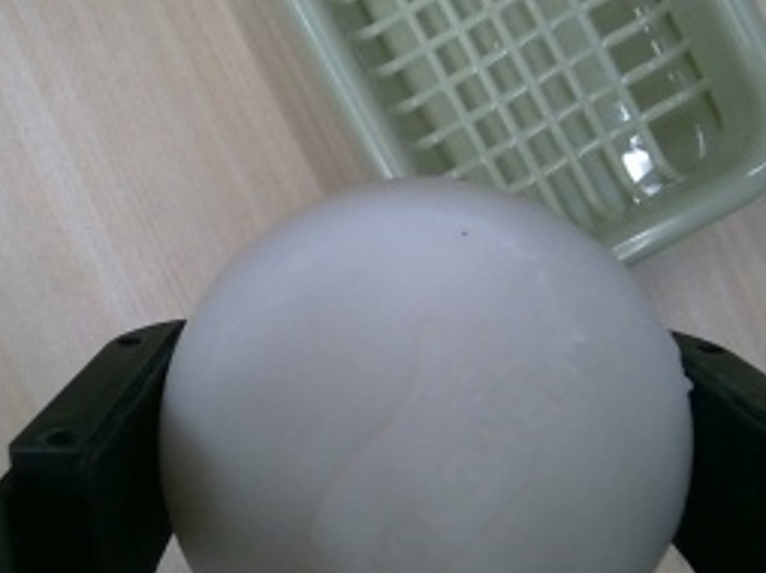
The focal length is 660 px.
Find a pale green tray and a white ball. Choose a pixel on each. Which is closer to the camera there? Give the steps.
Pale green tray: pixel (568, 79), depth ≈ 15.7 cm
White ball: pixel (426, 411), depth ≈ 6.9 cm
Compare the depths: 6.9 < 15.7
Answer: white ball
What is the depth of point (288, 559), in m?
0.073
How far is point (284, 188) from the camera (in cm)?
17.2
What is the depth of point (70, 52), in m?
0.172
